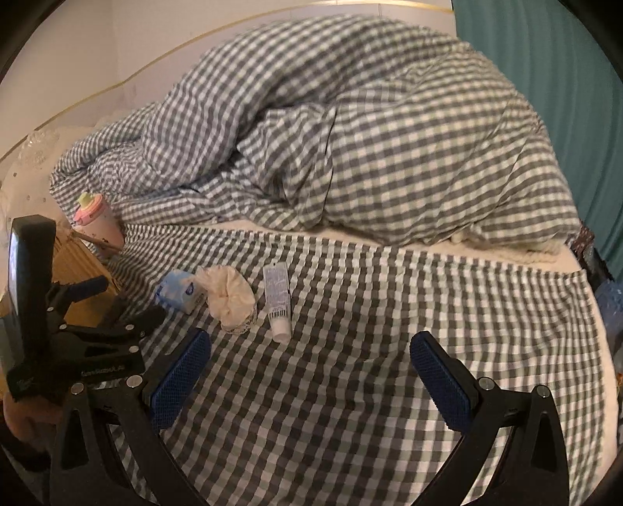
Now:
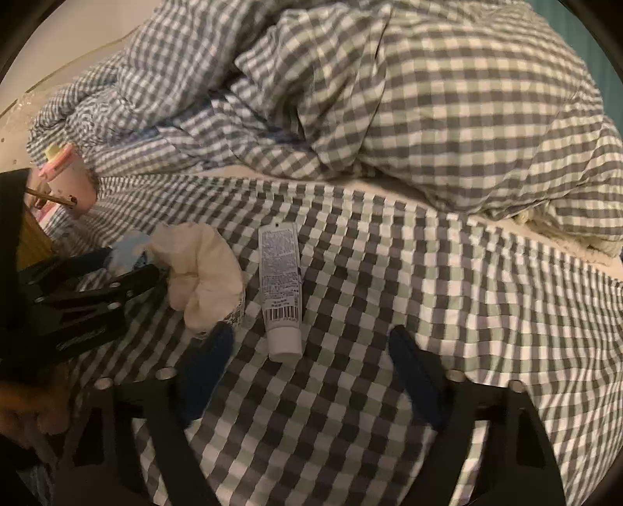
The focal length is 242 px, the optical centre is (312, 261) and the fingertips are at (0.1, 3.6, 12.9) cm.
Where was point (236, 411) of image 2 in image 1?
[254, 371]
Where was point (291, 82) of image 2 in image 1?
[276, 169]
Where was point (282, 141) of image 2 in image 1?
[275, 201]
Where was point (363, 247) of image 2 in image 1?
[327, 274]
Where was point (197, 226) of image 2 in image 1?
[224, 267]
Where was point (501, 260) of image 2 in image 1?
[422, 274]
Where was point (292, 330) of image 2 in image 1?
[284, 322]
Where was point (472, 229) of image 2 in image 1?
[397, 256]
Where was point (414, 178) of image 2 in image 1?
[358, 227]
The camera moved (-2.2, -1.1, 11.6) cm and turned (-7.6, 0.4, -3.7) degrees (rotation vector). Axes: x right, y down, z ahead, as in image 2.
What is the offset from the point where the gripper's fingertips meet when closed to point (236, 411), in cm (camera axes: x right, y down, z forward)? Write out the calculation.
Match in image 1: (254, 371)
Lens distortion: too large to triangulate
Depth ≈ 11.6 cm
Right of the camera ≈ -4.4 cm
Down from the camera ≈ 8.7 cm
From the fingertips = (right, down, depth) − fingertips = (-4.4, 8.7, 11.6) − (0.1, 3.6, 12.9) = (-4.5, 5.1, -1.3) cm
Between the fingers? no
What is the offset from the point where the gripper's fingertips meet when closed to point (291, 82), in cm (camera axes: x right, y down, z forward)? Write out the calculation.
Match in image 1: (276, 169)
Lens distortion: too large to triangulate
Depth ≈ 15.8 cm
Right of the camera ≈ -1.7 cm
Down from the camera ≈ -14.8 cm
From the fingertips = (right, down, depth) − fingertips = (-1.7, -14.8, 15.8) − (0.1, 3.6, 12.9) = (-1.8, -18.4, 2.9) cm
Between the fingers? no
